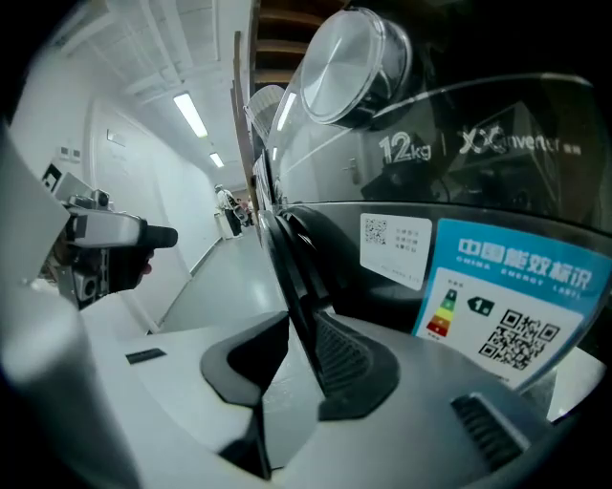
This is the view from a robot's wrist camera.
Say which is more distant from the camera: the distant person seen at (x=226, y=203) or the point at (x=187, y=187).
distant person seen at (x=226, y=203)

